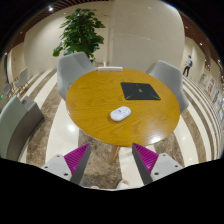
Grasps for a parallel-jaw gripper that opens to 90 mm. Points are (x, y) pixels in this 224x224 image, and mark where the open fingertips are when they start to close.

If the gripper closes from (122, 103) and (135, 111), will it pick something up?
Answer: No

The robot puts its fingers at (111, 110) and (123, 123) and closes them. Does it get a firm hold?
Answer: Yes

